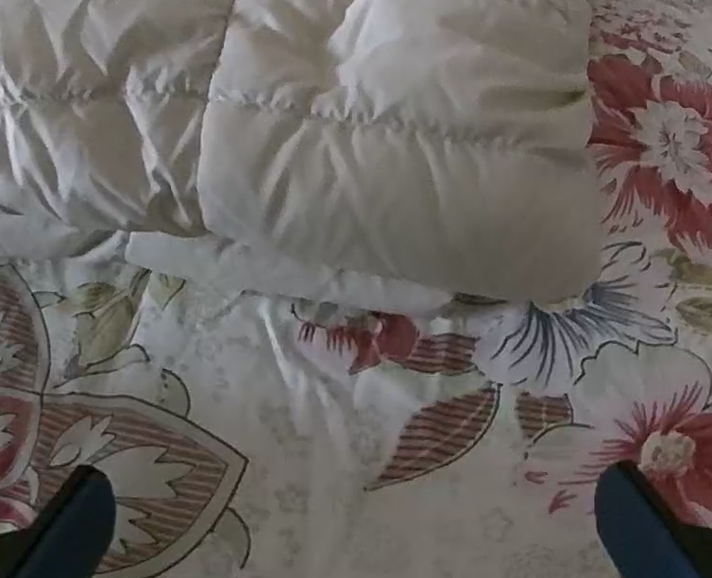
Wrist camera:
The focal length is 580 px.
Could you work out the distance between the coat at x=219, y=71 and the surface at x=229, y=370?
8.1 centimetres
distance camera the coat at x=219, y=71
11.3 centimetres
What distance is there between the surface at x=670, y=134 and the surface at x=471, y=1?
14.8 centimetres
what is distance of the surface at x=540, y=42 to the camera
12.1 centimetres
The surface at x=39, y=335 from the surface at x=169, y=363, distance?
4.7 centimetres
